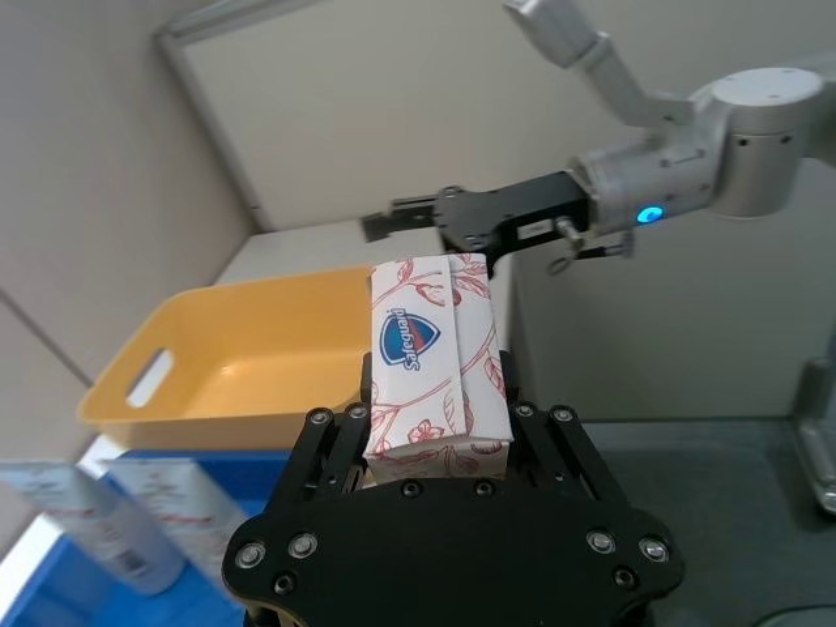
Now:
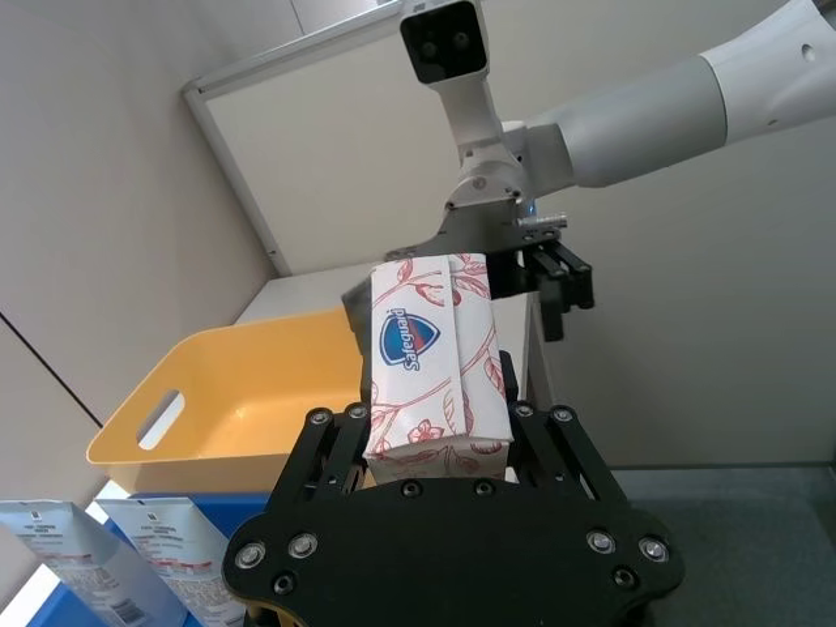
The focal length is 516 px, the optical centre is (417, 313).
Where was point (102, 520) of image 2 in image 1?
[97, 475]
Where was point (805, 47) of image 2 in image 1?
moved
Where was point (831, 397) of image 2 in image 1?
[793, 356]
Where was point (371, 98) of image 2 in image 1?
[357, 49]
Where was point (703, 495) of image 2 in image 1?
[669, 447]
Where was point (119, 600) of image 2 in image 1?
[121, 550]
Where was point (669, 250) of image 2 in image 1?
hidden
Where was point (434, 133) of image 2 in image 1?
[421, 89]
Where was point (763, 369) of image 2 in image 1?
[733, 329]
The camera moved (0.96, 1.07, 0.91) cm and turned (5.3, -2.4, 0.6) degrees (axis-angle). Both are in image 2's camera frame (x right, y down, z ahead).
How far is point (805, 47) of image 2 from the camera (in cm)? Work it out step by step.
In image 1: it moved, so can't triangulate
Depth ≈ 31.7 cm
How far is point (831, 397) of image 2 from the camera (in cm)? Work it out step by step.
In image 1: (793, 356)
Lens distortion: small
Corrected for the turn = (793, 356) rotated by (-5.3, 2.4, -0.6) degrees = (833, 403)
Parallax in y = 403 - 397 = 6 px, too small to triangulate
Depth ≈ 102.8 cm
